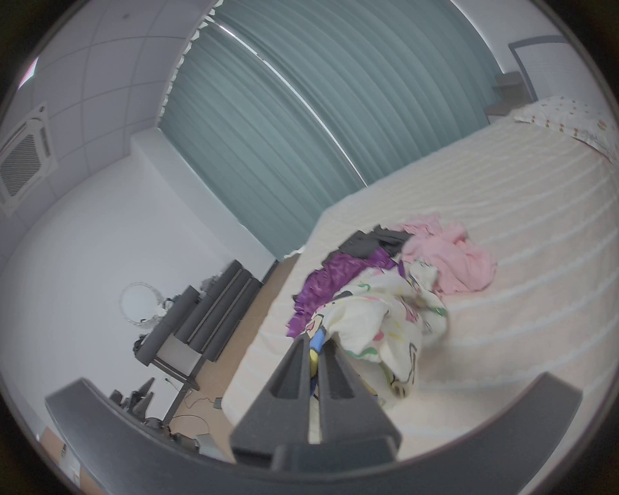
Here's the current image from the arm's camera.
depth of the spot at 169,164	6 ft
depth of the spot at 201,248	7 ft
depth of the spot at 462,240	1 ft
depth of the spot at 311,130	4 ft
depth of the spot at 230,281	6 ft
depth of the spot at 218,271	7 ft
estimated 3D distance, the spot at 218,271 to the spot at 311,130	7 ft
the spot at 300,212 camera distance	6 ft
